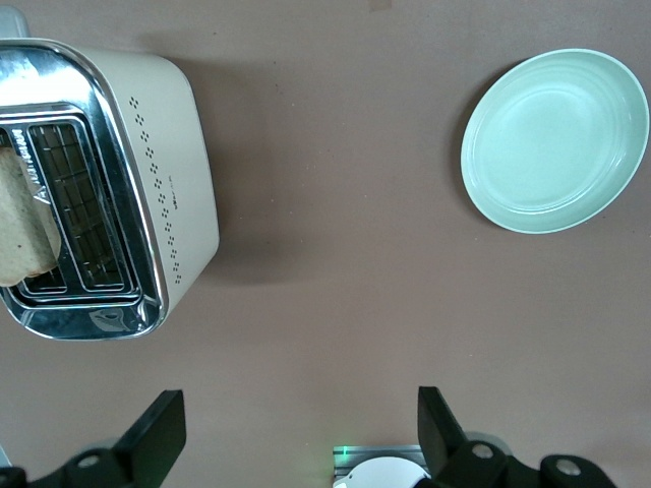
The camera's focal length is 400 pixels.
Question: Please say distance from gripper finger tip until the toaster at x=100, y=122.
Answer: 25.1 cm

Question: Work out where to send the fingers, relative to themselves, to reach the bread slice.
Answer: left 23.7 cm, up 5.6 cm, forward 16.4 cm

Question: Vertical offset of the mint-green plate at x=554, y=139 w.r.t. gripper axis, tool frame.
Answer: up 16.0 cm

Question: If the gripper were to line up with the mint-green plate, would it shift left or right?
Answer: right

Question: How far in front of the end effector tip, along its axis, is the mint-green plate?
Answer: 29.7 cm

